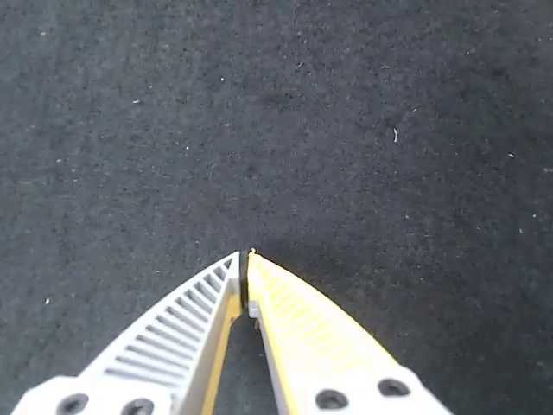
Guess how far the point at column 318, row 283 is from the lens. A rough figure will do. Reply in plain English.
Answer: Approximately 135 mm.
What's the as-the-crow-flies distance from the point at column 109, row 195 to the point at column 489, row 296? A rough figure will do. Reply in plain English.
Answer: That's roughly 135 mm.
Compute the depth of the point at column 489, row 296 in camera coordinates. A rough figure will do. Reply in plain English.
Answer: Close to 135 mm.
